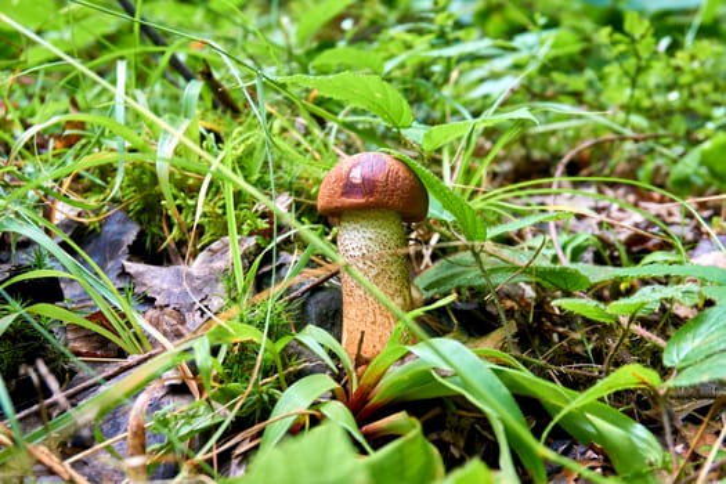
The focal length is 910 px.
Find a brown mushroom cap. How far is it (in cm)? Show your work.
Pixel: (372, 187)
Endpoints: (321, 184), (425, 191)
Apparent span = √((425 − 321)² + (191 − 184)²) = 104 px
True span ≈ 4.9 cm
Depth = focal length × true span ÷ apparent span = 910 × 4.9 ÷ 104 = 42.9 cm
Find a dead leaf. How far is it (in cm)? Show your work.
Pixel: (188, 281)
Endpoints: (136, 292), (253, 246)
Apparent span = √((253 − 136)² + (292 − 246)²) = 126 px
True span ≈ 6.5 cm
Depth = focal length × true span ÷ apparent span = 910 × 6.5 ÷ 126 = 46.9 cm
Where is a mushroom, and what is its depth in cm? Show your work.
Pixel: (371, 241)
Endpoints: (365, 363), (374, 152)
Apparent span = √((374 − 365)² + (363 − 152)²) = 211 px
True span ≈ 10.2 cm
Depth = focal length × true span ÷ apparent span = 910 × 10.2 ÷ 211 = 44.0 cm
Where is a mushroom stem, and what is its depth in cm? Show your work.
Pixel: (379, 268)
Endpoints: (367, 363), (375, 210)
Apparent span = √((375 − 367)² + (363 − 210)²) = 153 px
True span ≈ 7.5 cm
Depth = focal length × true span ÷ apparent span = 910 × 7.5 ÷ 153 = 44.6 cm
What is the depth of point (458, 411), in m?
0.393
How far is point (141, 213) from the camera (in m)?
0.527
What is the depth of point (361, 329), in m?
0.439
